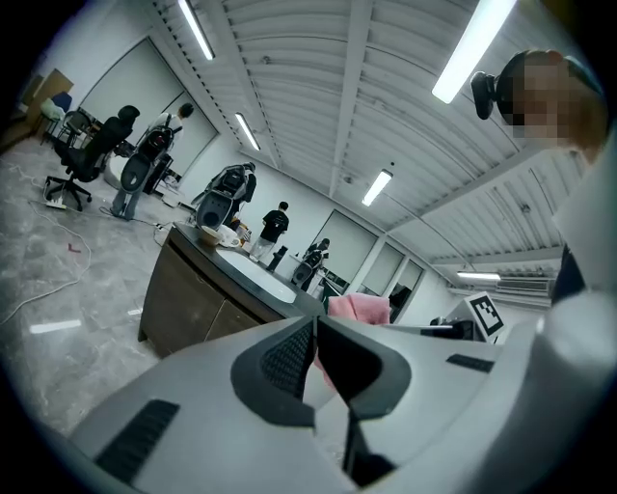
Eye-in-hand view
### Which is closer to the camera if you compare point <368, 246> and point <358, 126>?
point <358, 126>

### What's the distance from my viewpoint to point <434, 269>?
It's roughly 3.76 metres from the lens.

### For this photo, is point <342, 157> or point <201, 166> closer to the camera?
Looks like point <342, 157>.

